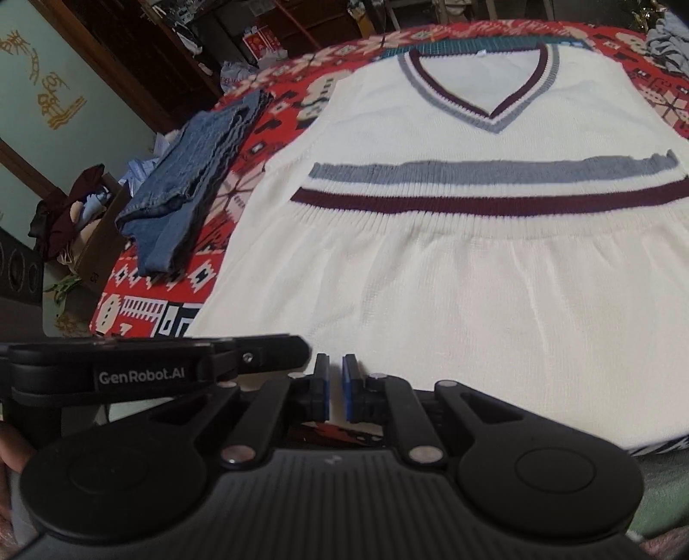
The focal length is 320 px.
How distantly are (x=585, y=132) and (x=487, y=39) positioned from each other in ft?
0.797

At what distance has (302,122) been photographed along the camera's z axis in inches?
13.36

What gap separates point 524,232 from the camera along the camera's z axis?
0.160 m

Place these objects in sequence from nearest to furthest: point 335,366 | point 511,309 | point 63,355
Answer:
1. point 63,355
2. point 511,309
3. point 335,366

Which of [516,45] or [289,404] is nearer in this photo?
[289,404]

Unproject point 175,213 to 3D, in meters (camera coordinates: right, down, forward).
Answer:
(-0.170, -0.075, 0.311)

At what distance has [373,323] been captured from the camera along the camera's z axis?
0.175m

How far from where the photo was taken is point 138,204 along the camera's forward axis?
359 millimetres

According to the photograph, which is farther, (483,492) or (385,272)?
(385,272)

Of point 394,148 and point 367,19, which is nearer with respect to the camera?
point 394,148

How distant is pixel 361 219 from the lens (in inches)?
8.39

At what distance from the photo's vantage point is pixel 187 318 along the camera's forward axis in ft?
0.854

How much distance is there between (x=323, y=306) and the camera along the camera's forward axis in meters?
0.195

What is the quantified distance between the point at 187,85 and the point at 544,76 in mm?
2460

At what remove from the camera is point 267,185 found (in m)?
0.280

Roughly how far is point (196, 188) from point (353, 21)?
169.7cm

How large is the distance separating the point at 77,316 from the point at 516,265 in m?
1.535

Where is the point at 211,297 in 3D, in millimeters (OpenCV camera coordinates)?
(-97, 11, 243)

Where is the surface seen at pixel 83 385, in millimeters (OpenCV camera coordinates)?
(-80, 33, 76)

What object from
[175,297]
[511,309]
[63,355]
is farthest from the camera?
[175,297]

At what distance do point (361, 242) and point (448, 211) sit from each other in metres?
0.059

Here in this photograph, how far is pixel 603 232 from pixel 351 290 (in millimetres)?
161

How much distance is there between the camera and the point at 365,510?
0.041 metres
